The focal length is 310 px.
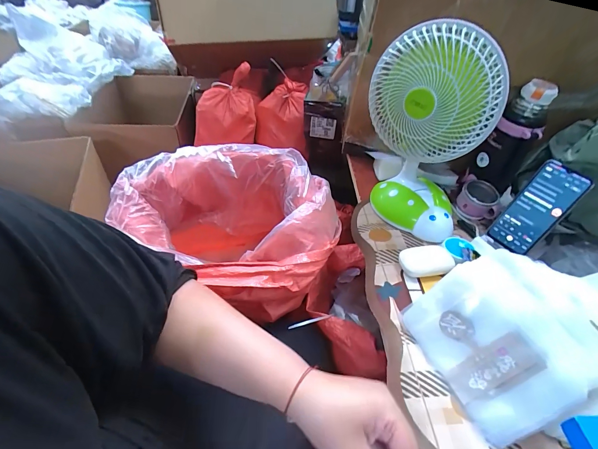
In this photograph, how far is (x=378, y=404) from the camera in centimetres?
28.1

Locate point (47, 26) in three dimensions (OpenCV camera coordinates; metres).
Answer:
(-1.056, -0.829, 1.297)

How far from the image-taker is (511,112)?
22.88 inches

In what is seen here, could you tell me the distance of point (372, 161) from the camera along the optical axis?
2.627 feet

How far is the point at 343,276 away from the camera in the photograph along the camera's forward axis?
0.707 meters

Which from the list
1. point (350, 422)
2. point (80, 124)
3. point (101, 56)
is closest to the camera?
point (350, 422)

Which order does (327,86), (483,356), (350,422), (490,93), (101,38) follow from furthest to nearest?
(101,38) → (327,86) → (490,93) → (483,356) → (350,422)

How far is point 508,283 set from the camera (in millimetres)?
408

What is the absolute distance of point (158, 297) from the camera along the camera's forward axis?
0.321 meters

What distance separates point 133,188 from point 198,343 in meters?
0.386

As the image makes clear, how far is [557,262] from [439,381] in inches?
11.67

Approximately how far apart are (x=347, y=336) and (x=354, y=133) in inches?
20.22

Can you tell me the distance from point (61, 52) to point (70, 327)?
155.0 centimetres

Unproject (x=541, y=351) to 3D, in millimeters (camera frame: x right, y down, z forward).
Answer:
(279, 145, 355)

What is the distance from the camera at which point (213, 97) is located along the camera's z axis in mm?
927

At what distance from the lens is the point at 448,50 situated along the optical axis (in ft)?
1.456

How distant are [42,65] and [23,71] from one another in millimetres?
101

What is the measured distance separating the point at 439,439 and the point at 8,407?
407 mm

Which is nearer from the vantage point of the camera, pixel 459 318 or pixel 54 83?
pixel 459 318

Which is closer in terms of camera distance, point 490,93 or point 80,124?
point 490,93

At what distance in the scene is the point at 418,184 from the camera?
0.650m

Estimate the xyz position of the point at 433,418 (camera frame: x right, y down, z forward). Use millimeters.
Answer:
(163, 236, 376)

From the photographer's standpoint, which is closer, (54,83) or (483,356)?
(483,356)
